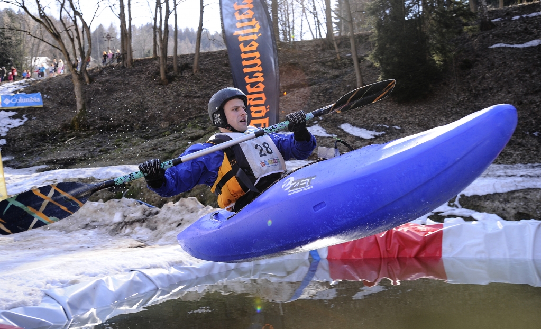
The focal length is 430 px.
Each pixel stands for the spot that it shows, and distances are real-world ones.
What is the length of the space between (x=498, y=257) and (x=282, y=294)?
2148mm

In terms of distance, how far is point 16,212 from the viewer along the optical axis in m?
3.65

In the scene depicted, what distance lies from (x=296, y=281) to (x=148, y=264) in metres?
1.45

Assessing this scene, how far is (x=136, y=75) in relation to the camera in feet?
57.1

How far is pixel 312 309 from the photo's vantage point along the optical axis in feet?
10.4

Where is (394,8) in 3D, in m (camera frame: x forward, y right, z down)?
(9.59, 2.78, -3.49)

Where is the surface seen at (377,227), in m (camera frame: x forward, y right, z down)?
(2.84, 0.71, 0.41)

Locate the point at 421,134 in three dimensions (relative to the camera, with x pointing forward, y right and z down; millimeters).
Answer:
(2740, 966, -194)

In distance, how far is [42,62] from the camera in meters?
42.7

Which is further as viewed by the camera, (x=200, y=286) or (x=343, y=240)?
(x=200, y=286)

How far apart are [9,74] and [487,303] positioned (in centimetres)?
2572

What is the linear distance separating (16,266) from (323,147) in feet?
10.6

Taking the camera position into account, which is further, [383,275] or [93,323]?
[383,275]

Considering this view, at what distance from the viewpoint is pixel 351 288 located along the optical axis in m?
3.62

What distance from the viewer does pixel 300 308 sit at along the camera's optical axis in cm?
326

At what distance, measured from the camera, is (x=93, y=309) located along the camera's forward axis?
3445 mm

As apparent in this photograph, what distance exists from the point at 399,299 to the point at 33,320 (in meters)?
2.65

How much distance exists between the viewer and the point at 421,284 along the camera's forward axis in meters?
3.53

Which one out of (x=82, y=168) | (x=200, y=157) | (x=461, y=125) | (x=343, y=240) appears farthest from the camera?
(x=82, y=168)

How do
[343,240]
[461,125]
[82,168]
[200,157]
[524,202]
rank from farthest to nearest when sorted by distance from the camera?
1. [82,168]
2. [524,202]
3. [200,157]
4. [343,240]
5. [461,125]

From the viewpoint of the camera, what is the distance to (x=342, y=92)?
11391 millimetres

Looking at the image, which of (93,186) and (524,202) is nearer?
(93,186)

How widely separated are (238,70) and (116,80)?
11523 mm
